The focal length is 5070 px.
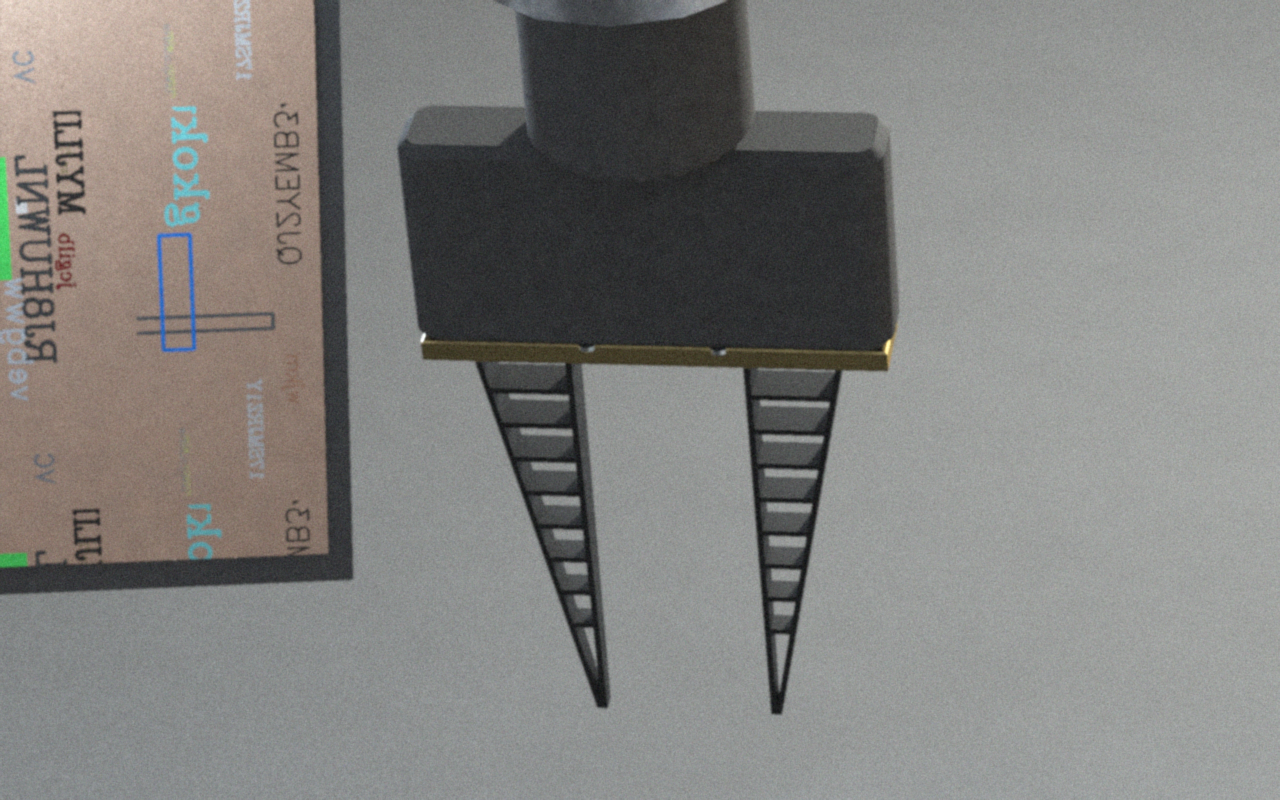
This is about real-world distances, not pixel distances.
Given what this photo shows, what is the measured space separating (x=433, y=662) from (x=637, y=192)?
2.679 feet

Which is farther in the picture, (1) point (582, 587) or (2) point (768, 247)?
(1) point (582, 587)

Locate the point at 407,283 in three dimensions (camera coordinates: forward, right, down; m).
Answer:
(2.412, -0.111, -0.055)

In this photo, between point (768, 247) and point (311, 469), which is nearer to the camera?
point (768, 247)

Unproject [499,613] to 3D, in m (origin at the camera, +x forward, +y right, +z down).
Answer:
(2.101, -0.058, 0.088)

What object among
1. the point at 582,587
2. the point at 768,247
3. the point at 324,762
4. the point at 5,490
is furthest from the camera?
the point at 324,762

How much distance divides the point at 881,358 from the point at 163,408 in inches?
22.61

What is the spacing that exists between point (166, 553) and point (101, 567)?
0.95 inches

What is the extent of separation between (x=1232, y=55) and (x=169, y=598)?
81.5 centimetres

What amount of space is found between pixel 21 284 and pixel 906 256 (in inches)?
29.35

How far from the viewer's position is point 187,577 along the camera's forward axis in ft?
6.030

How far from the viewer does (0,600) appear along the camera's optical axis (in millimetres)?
2110

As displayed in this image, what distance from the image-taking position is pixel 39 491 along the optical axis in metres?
1.817

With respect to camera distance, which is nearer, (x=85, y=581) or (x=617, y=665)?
(x=85, y=581)

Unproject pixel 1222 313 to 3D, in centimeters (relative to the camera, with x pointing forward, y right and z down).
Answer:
(238.2, 27.3, -4.1)

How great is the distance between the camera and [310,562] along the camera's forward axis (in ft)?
6.037

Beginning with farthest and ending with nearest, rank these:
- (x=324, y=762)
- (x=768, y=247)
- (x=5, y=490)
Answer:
(x=324, y=762) → (x=5, y=490) → (x=768, y=247)

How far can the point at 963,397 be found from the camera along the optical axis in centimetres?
229.6

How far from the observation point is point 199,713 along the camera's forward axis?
6.630ft

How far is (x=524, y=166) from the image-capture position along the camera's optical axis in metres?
1.265

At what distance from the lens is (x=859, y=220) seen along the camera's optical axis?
4.130ft

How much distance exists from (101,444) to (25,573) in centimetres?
5.8

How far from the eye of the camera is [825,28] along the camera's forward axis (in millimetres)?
2726
